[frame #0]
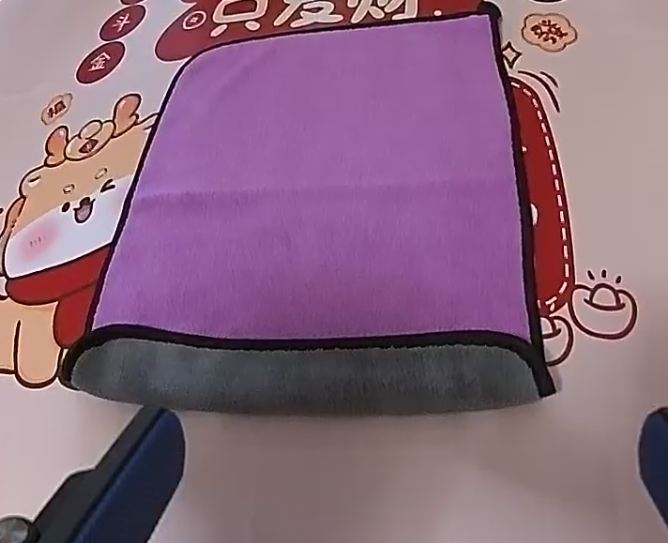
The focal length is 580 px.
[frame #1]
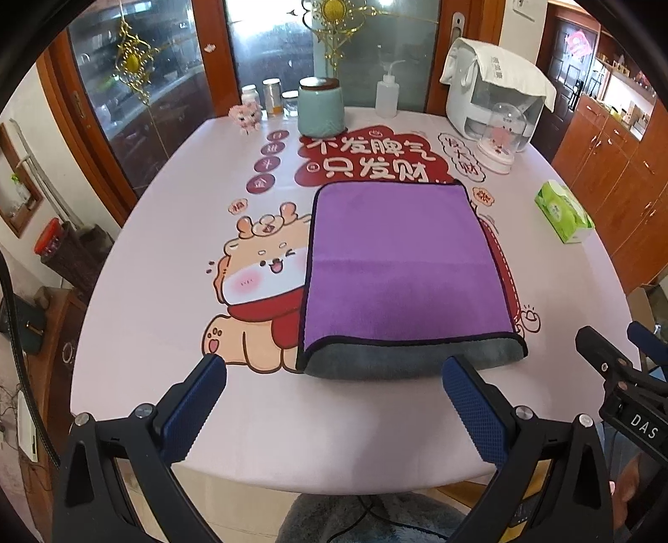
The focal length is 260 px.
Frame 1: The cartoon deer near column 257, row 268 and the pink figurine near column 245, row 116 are 45 centimeters apart.
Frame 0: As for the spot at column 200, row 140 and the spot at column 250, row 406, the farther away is the spot at column 200, row 140.
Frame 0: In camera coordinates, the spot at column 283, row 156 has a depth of 42 centimeters.
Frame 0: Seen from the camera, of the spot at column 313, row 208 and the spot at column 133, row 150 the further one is the spot at column 133, row 150.
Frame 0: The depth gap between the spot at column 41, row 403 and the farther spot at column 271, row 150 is 7 centimeters.
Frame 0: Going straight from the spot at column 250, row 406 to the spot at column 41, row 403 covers 16 centimeters.
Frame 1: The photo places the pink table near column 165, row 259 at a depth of 37 centimeters.
